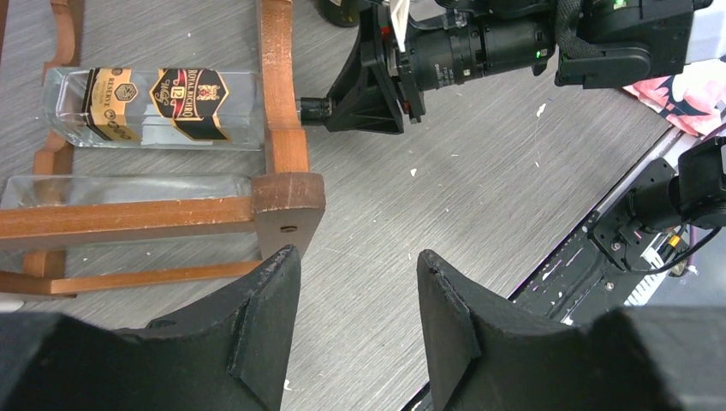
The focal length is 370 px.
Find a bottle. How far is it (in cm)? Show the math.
Location: (119, 107)
Edge pixels: (152, 147), (153, 70)
Size in the image = √((153 − 152)² + (147 − 70)²) = 77 px
True size ≈ 7.0 cm
Depth = focal length × true size / size in the image = 370 × 7.0 / 77 = 33.6 cm
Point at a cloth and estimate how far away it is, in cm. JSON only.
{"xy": [687, 96], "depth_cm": 55.7}
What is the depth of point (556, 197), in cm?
50.3
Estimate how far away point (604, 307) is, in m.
0.467
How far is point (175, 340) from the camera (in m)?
0.050
